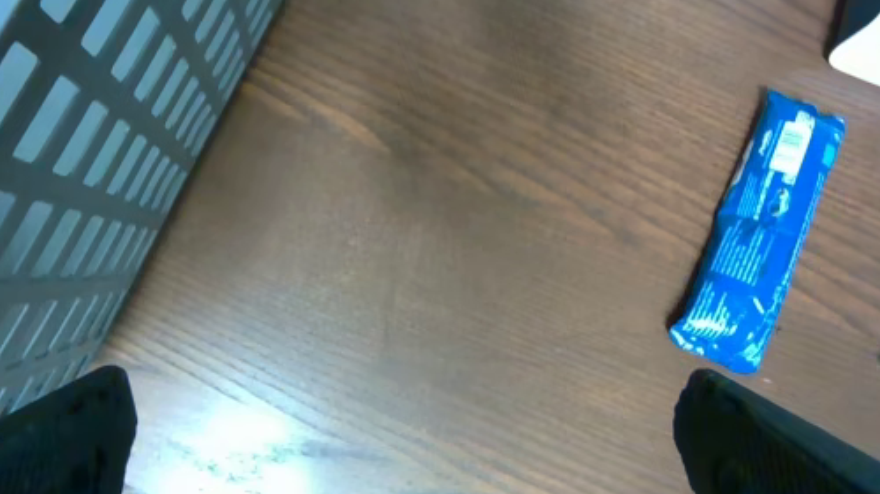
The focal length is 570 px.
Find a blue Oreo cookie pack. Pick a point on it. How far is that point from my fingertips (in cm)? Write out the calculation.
Where the fingertips would meet: pixel (395, 400), depth ≈ 9.5 cm
Blue Oreo cookie pack: pixel (762, 220), depth ≈ 37.1 cm
Forward = object depth − fingertip depth = 37.1 − 9.5 = 27.6 cm
Right of the fingertips ≈ 23.7 cm
Down from the fingertips ≈ -1.9 cm
Total distance = √(forward² + right² + down²) = √(27.6² + 23.7² + (-1.9)²) = 36.4 cm
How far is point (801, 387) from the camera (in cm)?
38.2
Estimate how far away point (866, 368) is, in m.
0.388
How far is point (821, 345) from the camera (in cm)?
38.8
